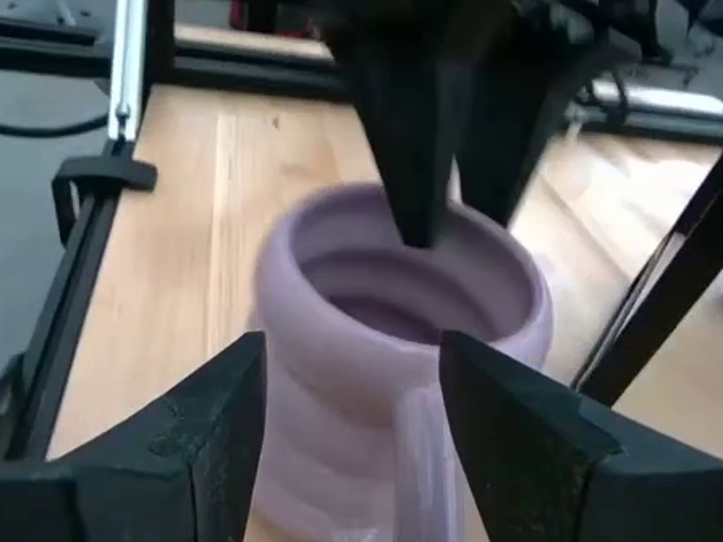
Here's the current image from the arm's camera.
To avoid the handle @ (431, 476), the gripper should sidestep left.
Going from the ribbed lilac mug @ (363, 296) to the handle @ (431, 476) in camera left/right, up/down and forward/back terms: 0.6 cm right, 3.2 cm down and 7.8 cm back.
